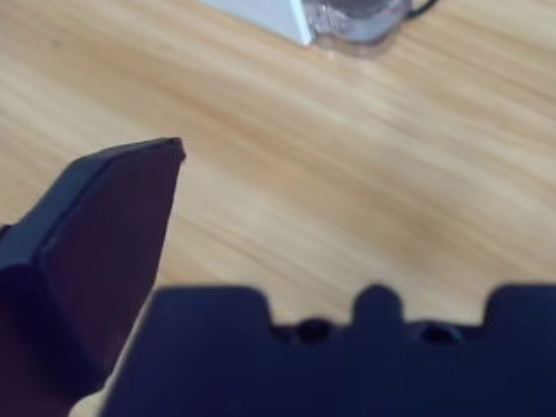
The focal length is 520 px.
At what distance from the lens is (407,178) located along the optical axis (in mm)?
409

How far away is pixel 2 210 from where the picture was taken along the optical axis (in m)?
0.478

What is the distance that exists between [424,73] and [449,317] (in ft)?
0.672

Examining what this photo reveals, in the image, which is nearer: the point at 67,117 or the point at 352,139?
the point at 352,139

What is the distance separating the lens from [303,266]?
41.0cm

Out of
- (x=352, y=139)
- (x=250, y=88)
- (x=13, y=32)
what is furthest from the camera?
(x=13, y=32)

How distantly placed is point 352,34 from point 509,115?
14.7 centimetres

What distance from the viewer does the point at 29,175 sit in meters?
0.482

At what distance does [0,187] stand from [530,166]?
0.436m

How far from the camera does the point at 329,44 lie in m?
0.449

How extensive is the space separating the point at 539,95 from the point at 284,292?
0.263 meters

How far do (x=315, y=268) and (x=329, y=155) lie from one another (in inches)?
3.65

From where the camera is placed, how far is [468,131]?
0.408m

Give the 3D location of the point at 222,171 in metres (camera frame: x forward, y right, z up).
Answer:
(0.445, -0.044, 0.031)

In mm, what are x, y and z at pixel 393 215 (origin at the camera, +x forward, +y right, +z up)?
(404, 90, -6)

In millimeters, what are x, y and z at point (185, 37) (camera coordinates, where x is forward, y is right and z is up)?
(490, -83, 155)

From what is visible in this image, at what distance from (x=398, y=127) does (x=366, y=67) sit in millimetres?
64

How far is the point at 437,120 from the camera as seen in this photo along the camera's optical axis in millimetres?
416

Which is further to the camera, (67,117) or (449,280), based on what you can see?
(67,117)

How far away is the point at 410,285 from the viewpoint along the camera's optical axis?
38.7cm

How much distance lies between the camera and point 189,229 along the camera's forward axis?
0.438 m

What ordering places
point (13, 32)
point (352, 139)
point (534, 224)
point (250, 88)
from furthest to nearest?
point (13, 32) → point (250, 88) → point (352, 139) → point (534, 224)

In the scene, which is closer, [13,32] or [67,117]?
[67,117]
